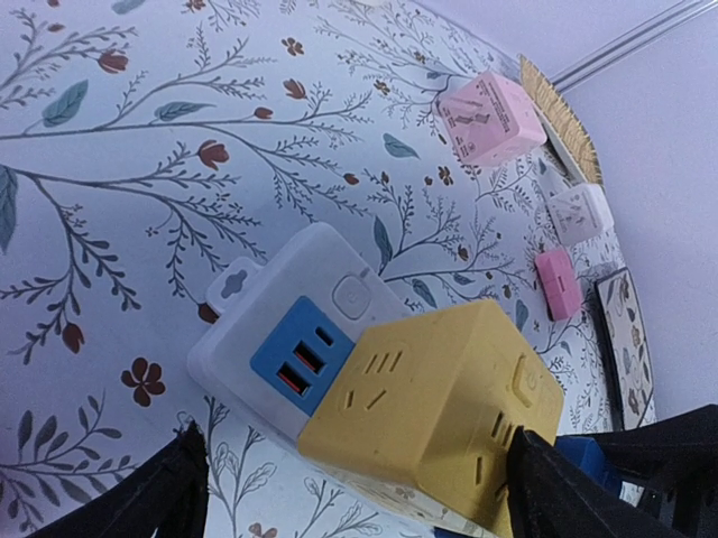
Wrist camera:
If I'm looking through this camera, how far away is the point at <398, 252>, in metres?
0.218 m.
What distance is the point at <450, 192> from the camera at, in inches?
10.6 in.
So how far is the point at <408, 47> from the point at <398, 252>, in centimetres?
21.1 cm.
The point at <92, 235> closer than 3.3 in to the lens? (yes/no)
No.
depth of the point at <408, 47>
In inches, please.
12.1 in.
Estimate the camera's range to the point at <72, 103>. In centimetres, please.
12.7 cm.
